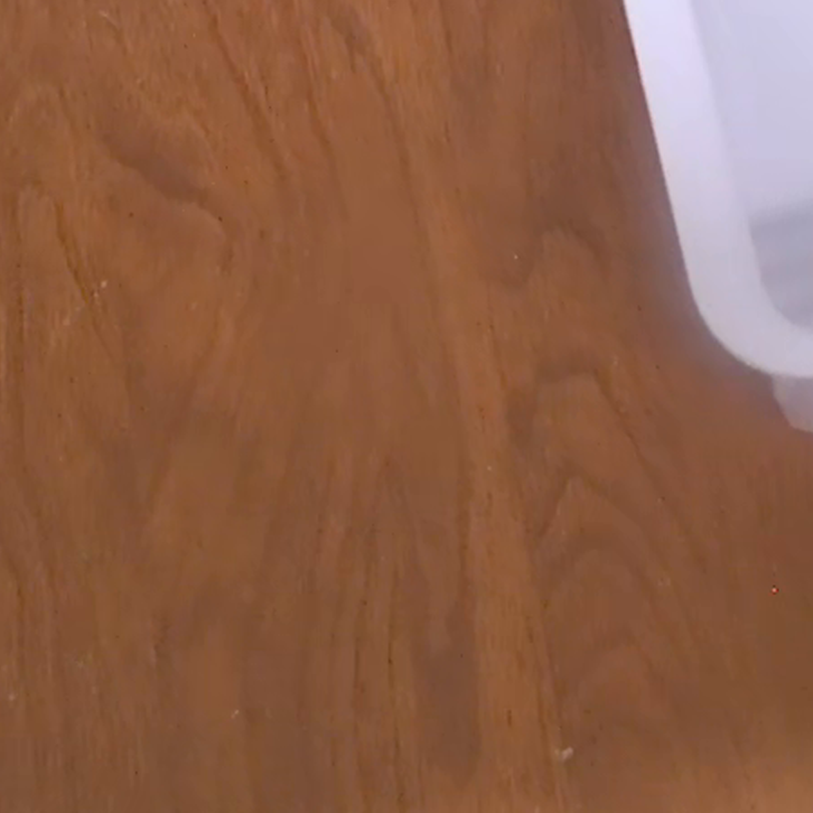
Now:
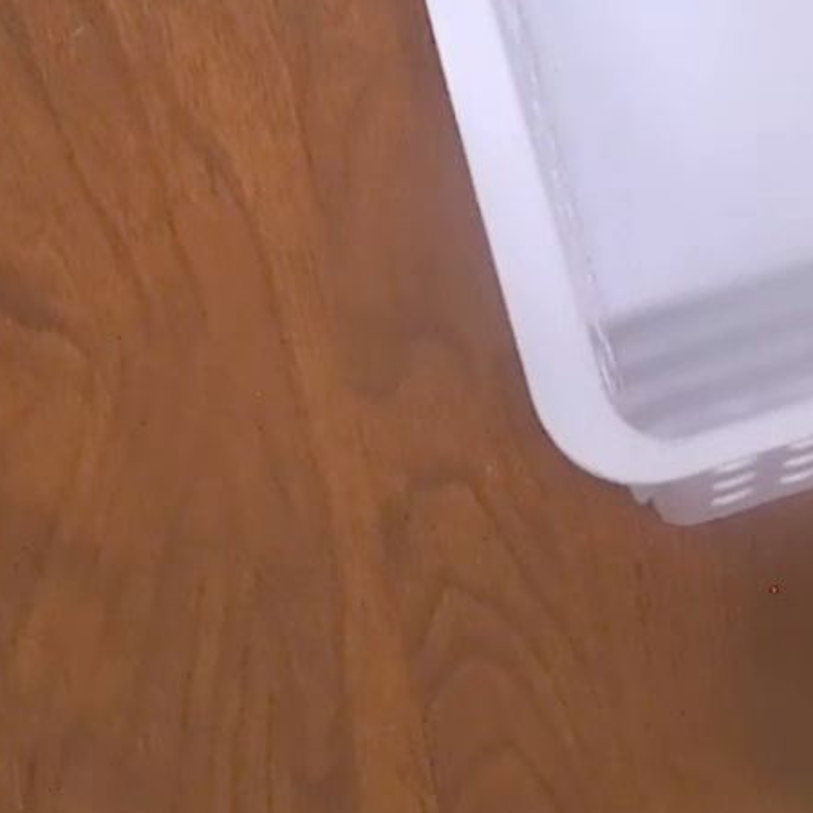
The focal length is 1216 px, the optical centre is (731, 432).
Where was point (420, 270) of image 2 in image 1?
[555, 160]
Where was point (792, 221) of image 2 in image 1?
out of view
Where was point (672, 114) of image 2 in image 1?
out of view
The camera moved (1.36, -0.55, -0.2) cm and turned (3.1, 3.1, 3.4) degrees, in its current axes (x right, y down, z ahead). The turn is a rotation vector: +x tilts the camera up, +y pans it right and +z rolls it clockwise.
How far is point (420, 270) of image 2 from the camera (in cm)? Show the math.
In image 1: (555, 160)
Lens distortion: small, but non-square pixels can throw off triangulation
Depth: about 28.5 cm
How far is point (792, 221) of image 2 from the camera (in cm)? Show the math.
In image 1: out of view, so can't triangulate
Depth: about 28.7 cm
